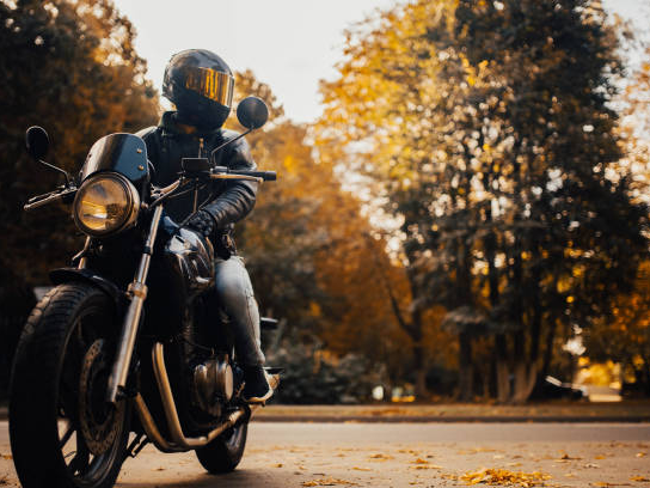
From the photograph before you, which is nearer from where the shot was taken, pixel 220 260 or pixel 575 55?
pixel 220 260

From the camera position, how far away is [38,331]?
11.3ft

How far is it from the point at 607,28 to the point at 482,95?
153 inches

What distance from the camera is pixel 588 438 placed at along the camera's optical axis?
10102mm

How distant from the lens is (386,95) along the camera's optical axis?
20.8 meters

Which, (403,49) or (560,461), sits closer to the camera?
(560,461)

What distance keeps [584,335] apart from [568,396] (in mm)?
12351

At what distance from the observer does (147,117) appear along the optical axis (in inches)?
875

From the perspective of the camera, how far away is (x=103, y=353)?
3.78 metres

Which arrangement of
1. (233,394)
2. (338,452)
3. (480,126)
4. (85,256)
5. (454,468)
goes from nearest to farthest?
(85,256), (233,394), (454,468), (338,452), (480,126)

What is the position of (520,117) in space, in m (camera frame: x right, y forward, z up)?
(4.33, 18.73, 2.79)

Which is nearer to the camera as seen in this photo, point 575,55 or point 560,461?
point 560,461

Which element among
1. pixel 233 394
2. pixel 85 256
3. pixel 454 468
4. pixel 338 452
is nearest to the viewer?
pixel 85 256

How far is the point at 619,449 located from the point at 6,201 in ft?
47.1

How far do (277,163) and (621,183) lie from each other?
13913mm

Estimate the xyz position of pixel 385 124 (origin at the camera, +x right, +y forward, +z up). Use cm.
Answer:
(155, 2169, 305)

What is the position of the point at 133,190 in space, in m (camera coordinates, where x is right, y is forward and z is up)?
(-0.88, 3.89, 0.24)

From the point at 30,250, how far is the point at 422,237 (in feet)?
29.8

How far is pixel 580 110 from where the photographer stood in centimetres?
1913

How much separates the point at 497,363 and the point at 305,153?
624 inches

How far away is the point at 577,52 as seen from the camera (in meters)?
19.7

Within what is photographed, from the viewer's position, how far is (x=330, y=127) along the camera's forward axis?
78.4 feet

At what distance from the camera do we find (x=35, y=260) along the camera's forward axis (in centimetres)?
1911
